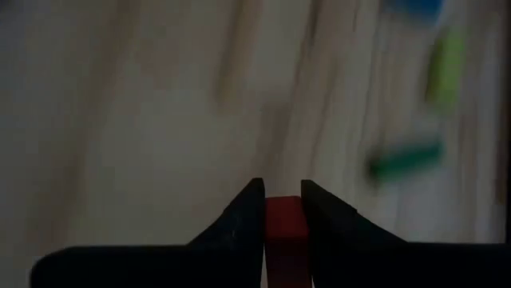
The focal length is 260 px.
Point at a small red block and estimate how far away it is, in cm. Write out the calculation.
Position in the image: (284, 232)
Opposite edges: (265, 244), (307, 241)
Size in the image = sqrt((307 - 265)^2 + (244 - 241)^2) = 42 px
True size: about 1.3 cm
Distance = focal length * true size / size in the image = 260 * 1.3 / 42 = 8.0 cm
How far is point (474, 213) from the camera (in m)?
0.244
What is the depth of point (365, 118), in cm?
22.6
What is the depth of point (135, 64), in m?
0.185
